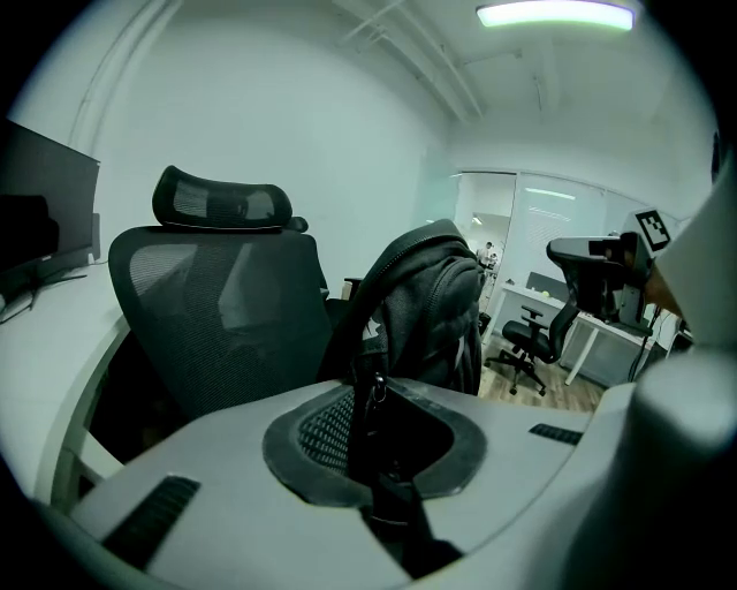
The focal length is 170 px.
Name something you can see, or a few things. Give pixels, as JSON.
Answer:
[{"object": "dark bag", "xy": [433, 305]}]

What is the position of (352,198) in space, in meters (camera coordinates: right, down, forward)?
(-0.159, -0.961, 1.640)

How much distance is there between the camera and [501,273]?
2.306 meters

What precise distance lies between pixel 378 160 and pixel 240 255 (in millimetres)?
1950

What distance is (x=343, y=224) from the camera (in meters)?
1.666

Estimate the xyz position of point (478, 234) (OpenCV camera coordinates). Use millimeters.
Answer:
(1918, -1029, 2670)

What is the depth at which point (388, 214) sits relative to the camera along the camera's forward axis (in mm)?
2018

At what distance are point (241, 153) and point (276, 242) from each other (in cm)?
109.3

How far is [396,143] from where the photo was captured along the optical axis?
172.9cm

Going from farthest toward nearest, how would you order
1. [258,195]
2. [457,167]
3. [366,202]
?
[457,167], [366,202], [258,195]

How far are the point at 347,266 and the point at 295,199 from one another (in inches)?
33.31

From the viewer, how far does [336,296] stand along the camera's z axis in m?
1.892

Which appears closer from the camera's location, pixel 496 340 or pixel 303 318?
pixel 303 318

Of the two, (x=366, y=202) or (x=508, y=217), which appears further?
(x=508, y=217)

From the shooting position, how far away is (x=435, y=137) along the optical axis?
2.123 meters

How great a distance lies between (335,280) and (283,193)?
1.376 meters

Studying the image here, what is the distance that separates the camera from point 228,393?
0.260m

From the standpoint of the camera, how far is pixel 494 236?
2470 mm
